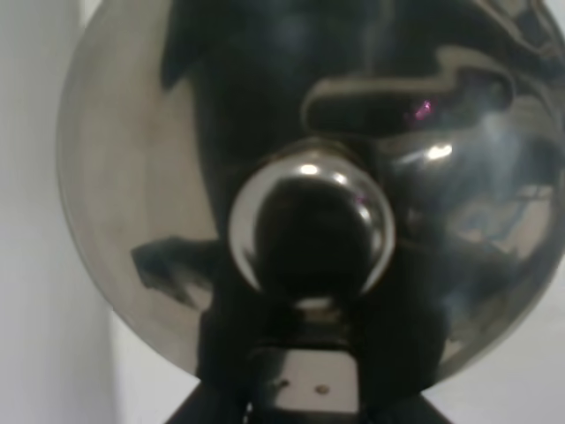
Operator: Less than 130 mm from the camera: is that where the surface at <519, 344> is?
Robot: No
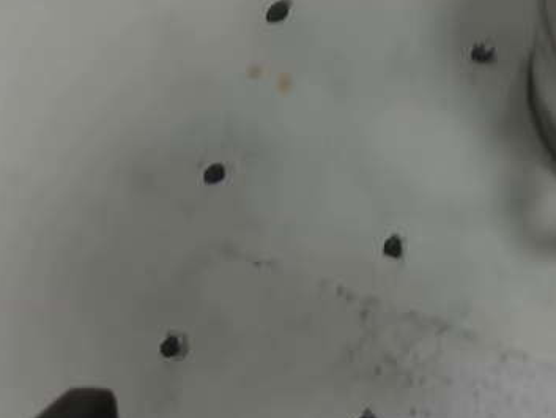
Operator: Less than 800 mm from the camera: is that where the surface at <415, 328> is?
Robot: Yes
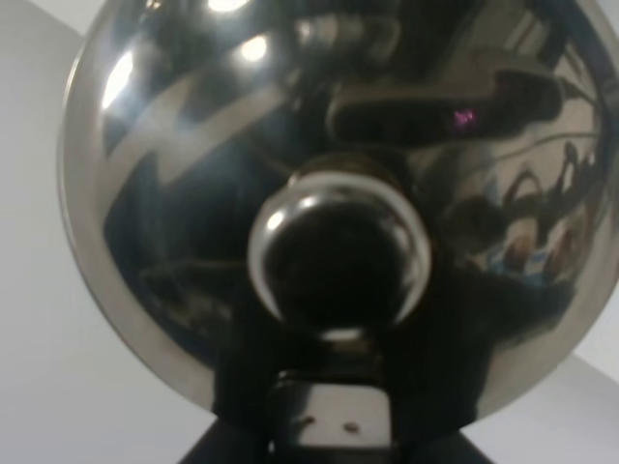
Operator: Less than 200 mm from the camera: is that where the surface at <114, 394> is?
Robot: No
